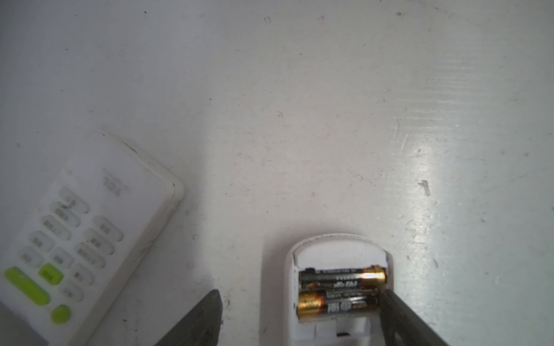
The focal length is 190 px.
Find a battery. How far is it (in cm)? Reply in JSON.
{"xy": [370, 276], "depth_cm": 9.0}
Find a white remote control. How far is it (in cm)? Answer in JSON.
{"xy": [72, 257], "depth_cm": 10.5}
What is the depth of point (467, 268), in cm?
10.8
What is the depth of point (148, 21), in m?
0.123
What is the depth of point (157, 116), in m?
0.120
